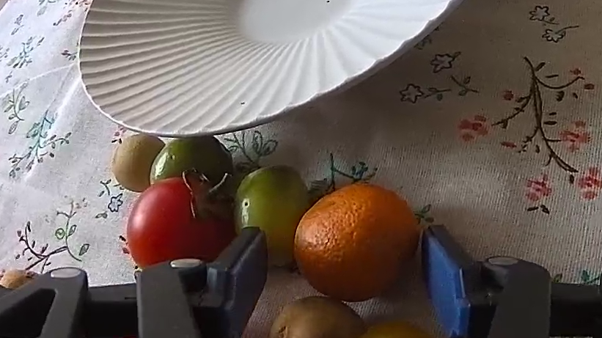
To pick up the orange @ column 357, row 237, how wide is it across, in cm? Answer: 3.6
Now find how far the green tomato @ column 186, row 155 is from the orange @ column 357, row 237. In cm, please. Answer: 8.5
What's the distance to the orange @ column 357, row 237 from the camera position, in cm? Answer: 14.8
